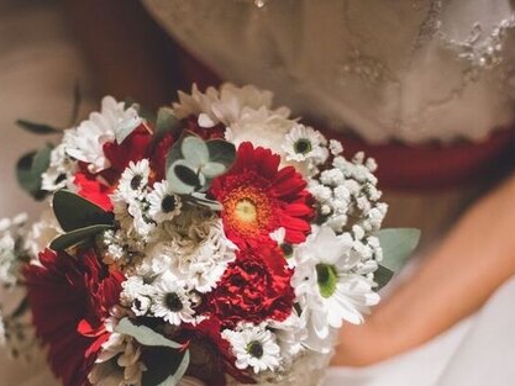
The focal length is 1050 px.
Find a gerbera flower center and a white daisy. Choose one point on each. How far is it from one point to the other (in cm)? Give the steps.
Gerbera flower center: at (247, 210), depth ≈ 64.8 cm
White daisy: at (222, 104), depth ≈ 68.6 cm
Difference in the image plane ≈ 7.3 cm
Depth difference = 68.6 − 64.8 = 3.8 cm
Straight-line distance = √(difference in the image plane² + depth difference²) = √(7.3² + 3.8²) = 8.2 cm
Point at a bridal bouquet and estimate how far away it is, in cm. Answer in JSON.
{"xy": [192, 258], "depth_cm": 63.7}
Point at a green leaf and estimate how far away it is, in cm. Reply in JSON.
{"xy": [145, 334], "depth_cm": 63.5}
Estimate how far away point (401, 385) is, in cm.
78.1
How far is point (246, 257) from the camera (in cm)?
63.4
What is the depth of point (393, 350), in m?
0.806
